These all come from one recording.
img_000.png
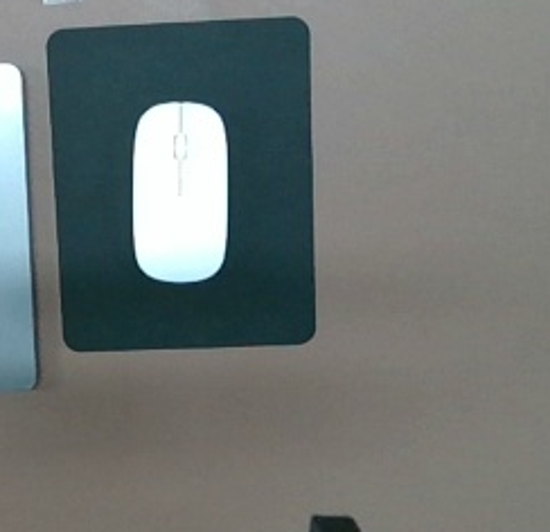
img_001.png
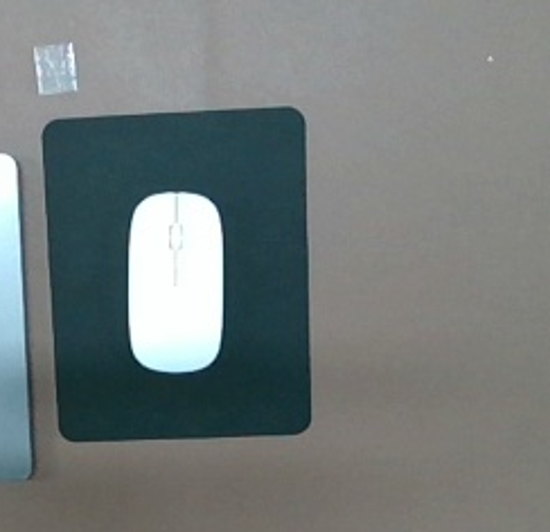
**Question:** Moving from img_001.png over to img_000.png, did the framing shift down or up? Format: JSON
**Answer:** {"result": "down"}

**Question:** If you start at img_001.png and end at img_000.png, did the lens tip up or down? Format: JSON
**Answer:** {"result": "down"}

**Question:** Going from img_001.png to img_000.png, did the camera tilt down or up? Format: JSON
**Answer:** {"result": "down"}

